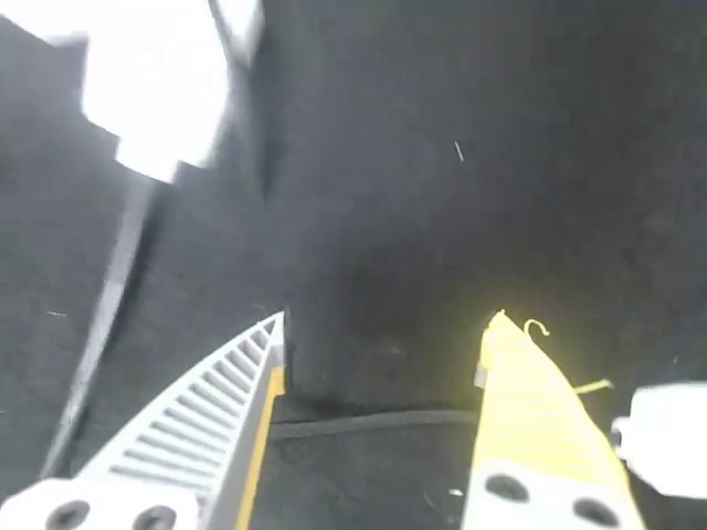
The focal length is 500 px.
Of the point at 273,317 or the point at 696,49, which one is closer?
the point at 273,317

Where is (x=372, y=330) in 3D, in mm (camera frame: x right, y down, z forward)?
(10, 23, 156)

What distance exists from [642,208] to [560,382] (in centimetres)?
9.3

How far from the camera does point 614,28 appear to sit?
15.7cm

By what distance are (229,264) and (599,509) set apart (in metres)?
0.111

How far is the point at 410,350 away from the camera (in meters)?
0.158

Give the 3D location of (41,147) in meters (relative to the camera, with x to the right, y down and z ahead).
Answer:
(-0.085, -0.031, 0.143)

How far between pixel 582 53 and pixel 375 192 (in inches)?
3.06

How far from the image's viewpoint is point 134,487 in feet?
0.240

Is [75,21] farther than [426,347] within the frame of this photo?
No

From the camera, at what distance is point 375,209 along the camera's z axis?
6.04 inches

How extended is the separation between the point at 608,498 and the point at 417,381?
3.51 inches

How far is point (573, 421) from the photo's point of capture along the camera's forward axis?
8.6 centimetres

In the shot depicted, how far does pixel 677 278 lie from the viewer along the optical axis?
0.164 m

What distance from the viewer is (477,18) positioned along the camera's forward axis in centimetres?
15.3

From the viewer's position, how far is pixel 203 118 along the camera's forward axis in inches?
5.05

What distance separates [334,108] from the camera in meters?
0.150

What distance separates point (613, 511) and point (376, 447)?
9.7cm

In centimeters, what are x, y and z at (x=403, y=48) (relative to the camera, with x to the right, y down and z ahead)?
(1.9, -6.3, 15.1)

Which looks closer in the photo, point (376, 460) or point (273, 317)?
point (273, 317)

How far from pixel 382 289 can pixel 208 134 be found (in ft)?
0.223
